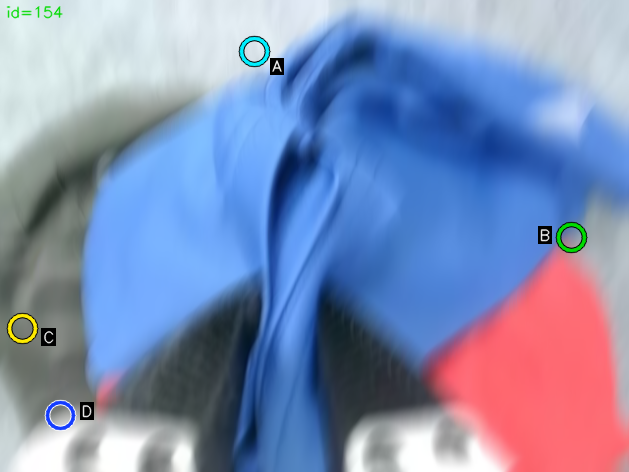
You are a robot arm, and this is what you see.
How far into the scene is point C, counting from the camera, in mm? approximately 224 mm
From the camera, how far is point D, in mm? approximately 218 mm
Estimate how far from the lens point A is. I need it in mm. approximately 260 mm
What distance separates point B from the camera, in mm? approximately 241 mm
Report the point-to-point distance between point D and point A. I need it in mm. approximately 217 mm
